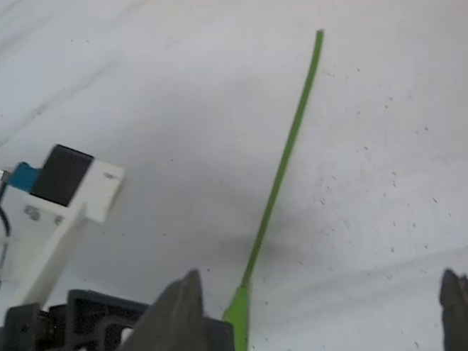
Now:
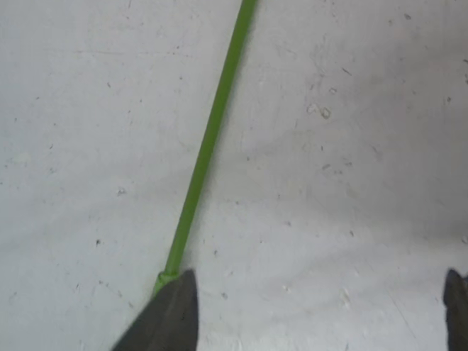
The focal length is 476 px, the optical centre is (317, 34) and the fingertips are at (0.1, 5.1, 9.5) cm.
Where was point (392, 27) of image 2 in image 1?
[358, 153]
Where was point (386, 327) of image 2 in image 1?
[345, 326]
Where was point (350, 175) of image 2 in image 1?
[333, 236]
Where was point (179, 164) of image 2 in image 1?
[251, 227]
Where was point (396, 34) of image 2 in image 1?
[360, 157]
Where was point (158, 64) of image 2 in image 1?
[245, 172]
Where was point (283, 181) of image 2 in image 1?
[300, 238]
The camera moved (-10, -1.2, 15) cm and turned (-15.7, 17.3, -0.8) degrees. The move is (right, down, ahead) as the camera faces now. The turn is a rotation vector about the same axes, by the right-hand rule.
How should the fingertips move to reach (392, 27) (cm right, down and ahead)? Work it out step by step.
In image 1: (358, 153)
Lens distortion: small
Without the rotation = (358, 153) rotated by (15.7, -17.3, 0.8) degrees = (212, 20)
Disparity in x = 212 - 392 = -180 px
Pixels from centre = 212 - 317 = -105 px
Depth = (focal length * move right - pixels from centre * move ahead) / disparity = (476 * (-10) - (-105) * 15) / (-180) = (-4760 - (-1575)) / (-180) = -3185 / (-180) = 17.7 cm
Right of the camera = (x - centre x) * depth / focal length = (392 - 317) * 17.7 / 476 = 2.8 cm
Down from the camera = (y - centre y) * depth / focal length = (27 - 34) * 17.7 / 476 = -0.3 cm
From the fingertips = (right, down, depth) - fingertips = (2.8, -0.3, 17.7) - (0.1, 5.1, 9.5) = (2.7, -5.4, 8.2) cm
Would closing now pinch that exact spot? no
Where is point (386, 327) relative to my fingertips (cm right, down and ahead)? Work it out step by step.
In image 1: (345, 326)
Lens distortion: small
Without the rotation = (345, 326) rotated by (15.7, -17.3, 0.8) degrees = (200, 173)
Disparity in x = 200 - 386 = -186 px
Pixels from centre = 200 - 317 = -117 px
Depth = (focal length * move right - pixels from centre * move ahead) / disparity = (476 * (-10) - (-117) * 15) / (-186) = (-4760 - (-1755)) / (-186) = -3005 / (-186) = 16.2 cm
Right of the camera ≈ 2.3 cm
Down from the camera ≈ 9.4 cm
From the fingertips = (right, down, depth) - fingertips = (2.3, 9.4, 16.2) - (0.1, 5.1, 9.5) = (2.2, 4.3, 6.7) cm
Would closing now pinch that exact spot? no
